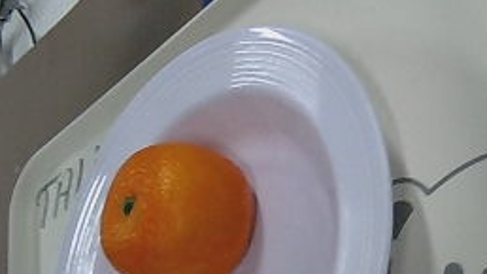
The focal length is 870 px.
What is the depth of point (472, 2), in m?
0.370
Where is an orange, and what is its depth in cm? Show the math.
Location: (176, 225)
Edges: (108, 196), (250, 237)
Span in the image = √((250 − 108)² + (237 − 196)²) = 148 px
Actual span ≈ 6.8 cm
Distance from the camera = focal length × actual span ÷ span in the image = 870 × 6.8 ÷ 148 = 40.0 cm
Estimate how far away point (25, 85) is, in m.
0.635
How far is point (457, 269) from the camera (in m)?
0.336
